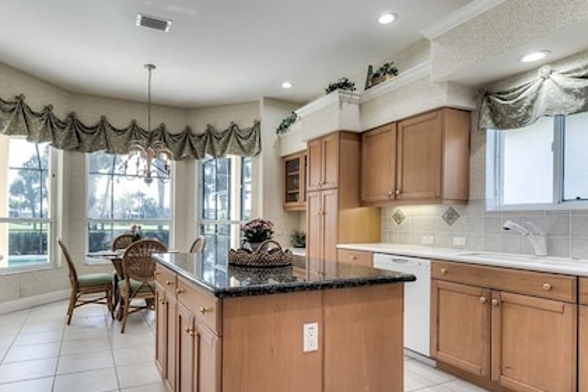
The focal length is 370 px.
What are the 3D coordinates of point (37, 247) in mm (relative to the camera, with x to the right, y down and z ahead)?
(-3456, 687, 4567)

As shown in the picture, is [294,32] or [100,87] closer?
[294,32]

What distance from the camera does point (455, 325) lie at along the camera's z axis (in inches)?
113

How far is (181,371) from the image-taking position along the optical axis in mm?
1946

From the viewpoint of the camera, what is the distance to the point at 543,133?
330 centimetres

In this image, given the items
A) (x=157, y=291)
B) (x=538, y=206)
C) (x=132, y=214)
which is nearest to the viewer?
(x=157, y=291)

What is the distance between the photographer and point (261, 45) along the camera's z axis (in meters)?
4.01

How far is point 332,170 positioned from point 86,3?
2.89 metres

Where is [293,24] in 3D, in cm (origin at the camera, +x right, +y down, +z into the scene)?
(-3, -159, 363)

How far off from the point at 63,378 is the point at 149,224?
3.32m

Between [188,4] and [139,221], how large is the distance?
3454mm

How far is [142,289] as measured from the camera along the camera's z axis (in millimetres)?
3892

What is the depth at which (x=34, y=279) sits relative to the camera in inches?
174

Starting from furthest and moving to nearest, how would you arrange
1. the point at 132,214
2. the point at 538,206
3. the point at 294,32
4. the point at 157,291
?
1. the point at 132,214
2. the point at 294,32
3. the point at 538,206
4. the point at 157,291

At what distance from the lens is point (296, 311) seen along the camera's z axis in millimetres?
1589

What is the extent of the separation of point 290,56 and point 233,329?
3.57 metres

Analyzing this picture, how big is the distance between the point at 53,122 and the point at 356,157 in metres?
3.88

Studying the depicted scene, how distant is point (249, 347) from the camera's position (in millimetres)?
1467

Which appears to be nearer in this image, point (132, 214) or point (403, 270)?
point (403, 270)

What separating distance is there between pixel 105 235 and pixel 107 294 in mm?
1409

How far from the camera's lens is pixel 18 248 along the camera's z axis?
171 inches

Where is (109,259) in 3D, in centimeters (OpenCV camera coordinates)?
(-222, 77, 418)
